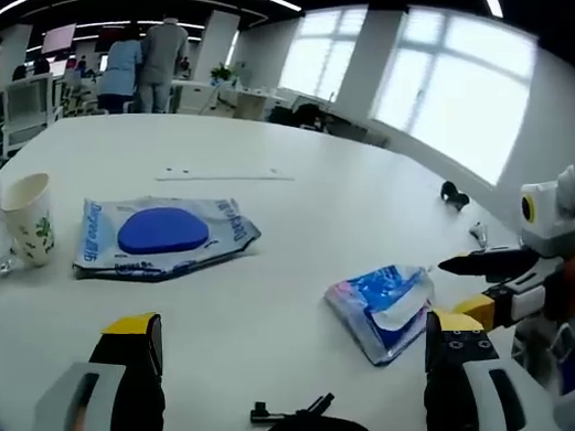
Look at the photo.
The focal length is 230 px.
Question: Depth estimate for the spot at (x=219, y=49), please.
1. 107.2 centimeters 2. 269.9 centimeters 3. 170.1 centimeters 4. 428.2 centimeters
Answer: 4

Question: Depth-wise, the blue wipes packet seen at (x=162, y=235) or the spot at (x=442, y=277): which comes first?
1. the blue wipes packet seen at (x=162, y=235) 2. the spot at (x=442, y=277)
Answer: 1

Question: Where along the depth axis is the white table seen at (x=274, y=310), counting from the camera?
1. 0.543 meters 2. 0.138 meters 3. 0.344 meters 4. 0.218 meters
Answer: 4

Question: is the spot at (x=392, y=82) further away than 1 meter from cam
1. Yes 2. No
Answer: 1

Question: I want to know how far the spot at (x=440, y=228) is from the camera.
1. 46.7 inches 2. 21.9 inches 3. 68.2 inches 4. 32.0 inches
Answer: 2

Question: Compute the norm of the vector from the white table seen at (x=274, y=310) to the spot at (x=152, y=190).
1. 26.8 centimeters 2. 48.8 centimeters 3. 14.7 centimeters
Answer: 1

